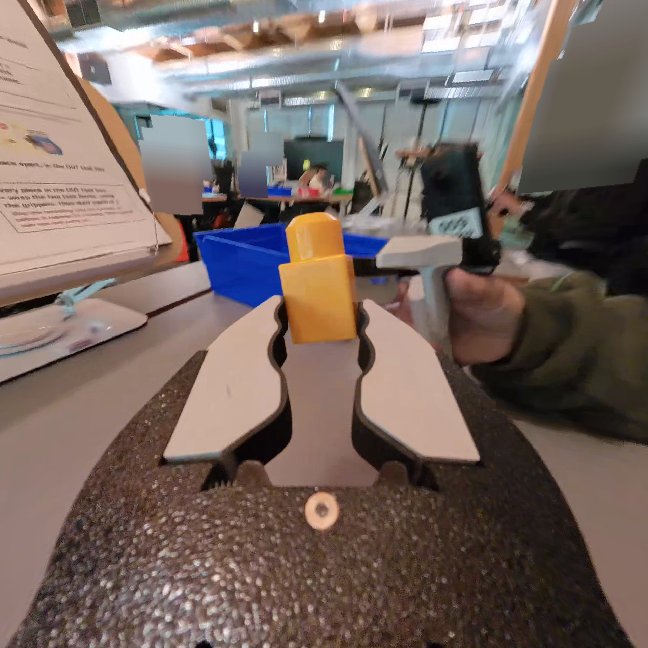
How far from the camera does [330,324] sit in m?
0.126

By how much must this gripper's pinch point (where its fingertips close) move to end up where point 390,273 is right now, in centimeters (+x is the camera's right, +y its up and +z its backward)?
(5.2, 2.9, -6.9)

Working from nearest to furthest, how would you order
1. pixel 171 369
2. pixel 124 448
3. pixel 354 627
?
1. pixel 354 627
2. pixel 124 448
3. pixel 171 369

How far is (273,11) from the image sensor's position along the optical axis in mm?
3034

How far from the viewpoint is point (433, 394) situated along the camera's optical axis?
0.252ft

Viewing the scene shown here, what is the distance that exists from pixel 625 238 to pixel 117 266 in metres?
1.318

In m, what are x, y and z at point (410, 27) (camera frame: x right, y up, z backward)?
(1.408, 4.828, -4.422)

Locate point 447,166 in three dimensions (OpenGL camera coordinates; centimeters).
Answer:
(9.9, 12.7, -21.9)

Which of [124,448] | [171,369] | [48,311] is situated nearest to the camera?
[124,448]

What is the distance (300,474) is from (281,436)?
0.143 metres

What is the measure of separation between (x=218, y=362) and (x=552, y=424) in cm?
30.0

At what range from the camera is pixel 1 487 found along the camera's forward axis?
176 mm

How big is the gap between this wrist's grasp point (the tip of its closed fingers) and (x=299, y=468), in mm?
128

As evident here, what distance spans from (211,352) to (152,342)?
305 mm

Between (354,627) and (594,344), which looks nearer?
(354,627)

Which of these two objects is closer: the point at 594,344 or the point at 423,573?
the point at 423,573

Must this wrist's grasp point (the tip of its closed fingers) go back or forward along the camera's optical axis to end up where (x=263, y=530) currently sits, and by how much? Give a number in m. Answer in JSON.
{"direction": "back", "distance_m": 0.097}

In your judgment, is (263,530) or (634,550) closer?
(263,530)

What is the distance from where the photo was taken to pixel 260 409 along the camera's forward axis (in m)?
0.072

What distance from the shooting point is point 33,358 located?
294mm

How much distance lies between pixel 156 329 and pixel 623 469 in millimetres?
492

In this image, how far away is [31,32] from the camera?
29.2 cm

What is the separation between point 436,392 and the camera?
0.253 ft

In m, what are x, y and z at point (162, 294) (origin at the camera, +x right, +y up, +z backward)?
(-0.285, 0.052, -0.481)

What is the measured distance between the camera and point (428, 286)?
148mm

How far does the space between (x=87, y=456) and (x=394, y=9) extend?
5.727 m

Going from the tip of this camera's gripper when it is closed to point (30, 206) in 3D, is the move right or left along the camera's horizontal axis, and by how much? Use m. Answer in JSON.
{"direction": "left", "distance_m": 0.270}
